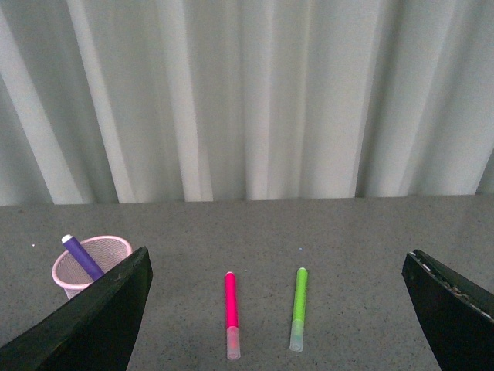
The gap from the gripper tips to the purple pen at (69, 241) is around 28.8 centimetres.
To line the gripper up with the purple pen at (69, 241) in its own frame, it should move 19.1 centimetres left and 13.4 centimetres down.
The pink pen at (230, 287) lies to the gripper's left.
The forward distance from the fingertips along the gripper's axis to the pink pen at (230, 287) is 24.0 centimetres.
